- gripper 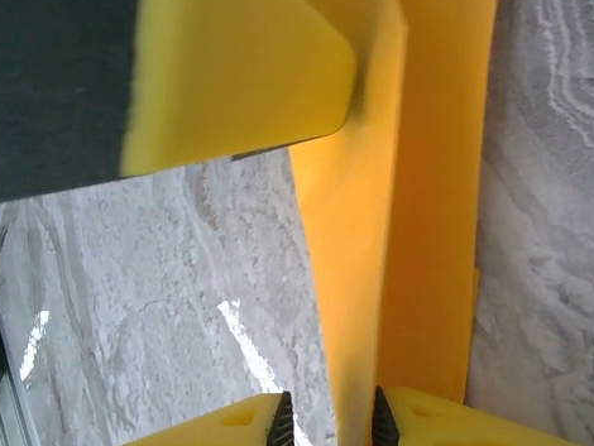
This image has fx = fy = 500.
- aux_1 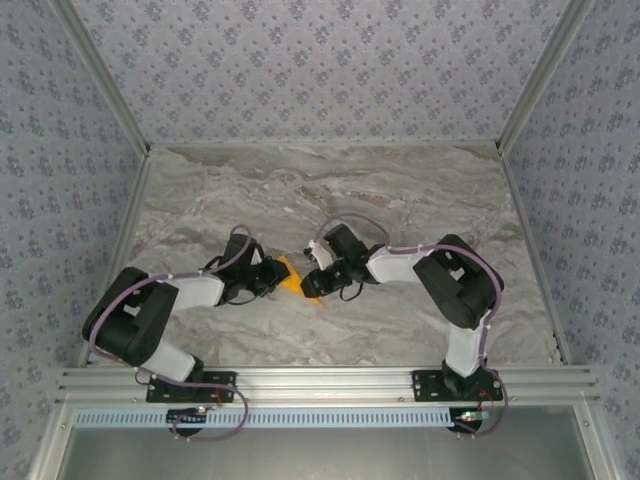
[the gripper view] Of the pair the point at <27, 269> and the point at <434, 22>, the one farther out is the point at <27, 269>.
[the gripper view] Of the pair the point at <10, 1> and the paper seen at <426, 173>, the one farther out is the paper seen at <426, 173>.
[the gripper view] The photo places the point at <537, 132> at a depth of 8.3 cm.
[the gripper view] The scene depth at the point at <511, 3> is 8.7 cm.
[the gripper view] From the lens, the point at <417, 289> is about 9.5 cm away.
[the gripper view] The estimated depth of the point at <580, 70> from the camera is 7.9 cm.
